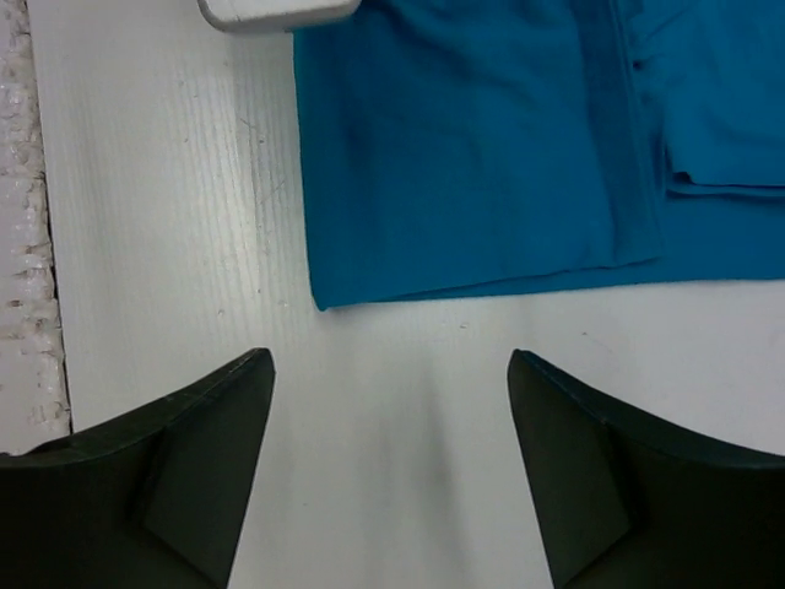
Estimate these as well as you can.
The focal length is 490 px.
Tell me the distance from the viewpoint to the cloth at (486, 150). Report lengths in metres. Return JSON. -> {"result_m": 0.267}
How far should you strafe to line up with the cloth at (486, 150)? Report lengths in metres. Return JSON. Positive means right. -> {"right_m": 0.053}
